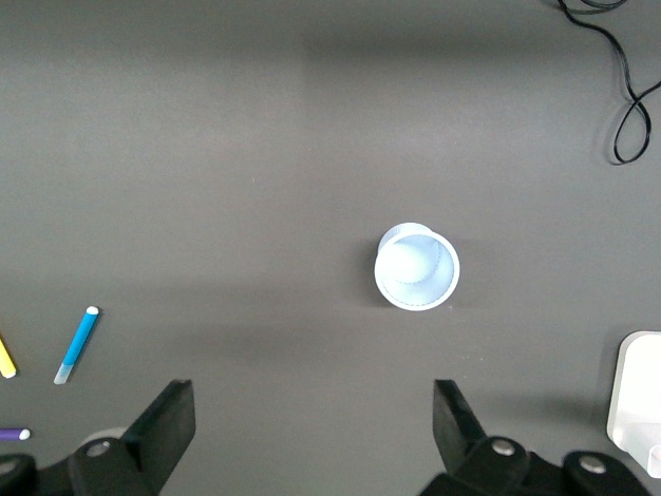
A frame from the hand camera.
Operator: Pixel column 566, row 298 is it farther from camera than pixel column 137, row 439? Yes or no?
Robot: Yes.
Operator: Determine the distance from pixel column 75, row 184 to pixel column 549, row 466. (Unit: mm) No need to be exact. Use a full sentence.
Robot: Pixel column 549, row 466 lies at a distance from pixel column 75, row 184 of about 620 millimetres.
Operator: which of pixel column 549, row 466 and pixel column 75, row 184 does the camera see from farther away
Use a full sentence.
Robot: In this photo, of pixel column 549, row 466 and pixel column 75, row 184, the more distant one is pixel column 75, row 184.
Operator: In this picture, how far from the camera is pixel column 138, row 73 (mm)? No need to be exact. Use a full sentence.
Robot: Pixel column 138, row 73 appears at a camera distance of 521 millimetres.
Operator: What depth does the camera see pixel column 199, row 426 at (mm)? No need to be exact. Use a full sentence.
Robot: The estimated depth of pixel column 199, row 426 from the camera is 604 millimetres.
Operator: What is the true 3D distance from pixel column 63, row 417 to pixel column 566, row 298 (mm)? No need to be exact. Use a full sentence.
Robot: The estimated distance from pixel column 566, row 298 to pixel column 63, row 417 is 747 millimetres.
